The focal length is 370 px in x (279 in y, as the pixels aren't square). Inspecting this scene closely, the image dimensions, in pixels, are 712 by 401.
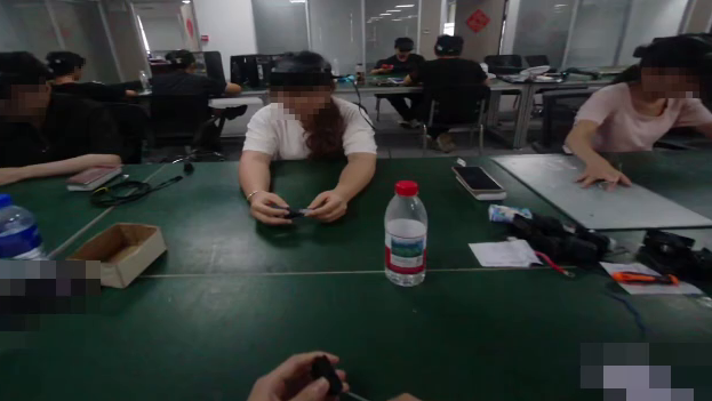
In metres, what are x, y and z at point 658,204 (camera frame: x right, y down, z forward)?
(0.699, 0.000, 0.943)

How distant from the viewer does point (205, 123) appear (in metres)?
2.992

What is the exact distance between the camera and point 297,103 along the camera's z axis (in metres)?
1.060

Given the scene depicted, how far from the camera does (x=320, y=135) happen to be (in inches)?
44.90

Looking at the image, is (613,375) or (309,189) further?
(309,189)

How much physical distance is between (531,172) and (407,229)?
68.9 centimetres

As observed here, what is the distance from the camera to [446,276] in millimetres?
683

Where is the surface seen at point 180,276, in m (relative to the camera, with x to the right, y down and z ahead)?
(-0.315, 0.174, 0.686)

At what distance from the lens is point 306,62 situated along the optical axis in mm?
924

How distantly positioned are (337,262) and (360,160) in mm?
440

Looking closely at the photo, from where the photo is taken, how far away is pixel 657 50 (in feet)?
4.084

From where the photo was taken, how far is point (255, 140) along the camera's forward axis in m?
1.131

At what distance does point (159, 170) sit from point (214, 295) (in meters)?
0.711

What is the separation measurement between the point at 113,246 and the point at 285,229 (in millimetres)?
339

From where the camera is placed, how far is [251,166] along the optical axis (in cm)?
103.8

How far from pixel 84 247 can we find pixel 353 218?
527 millimetres

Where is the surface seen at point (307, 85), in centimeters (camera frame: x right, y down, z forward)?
(-14.5, -45.6, 102.7)

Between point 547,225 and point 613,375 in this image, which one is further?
point 547,225

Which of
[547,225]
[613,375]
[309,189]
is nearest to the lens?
[613,375]

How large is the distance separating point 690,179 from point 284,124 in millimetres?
1161

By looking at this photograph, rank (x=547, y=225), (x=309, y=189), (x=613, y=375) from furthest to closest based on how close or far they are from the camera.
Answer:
(x=309, y=189) → (x=547, y=225) → (x=613, y=375)

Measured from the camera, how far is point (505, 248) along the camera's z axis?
0.750m
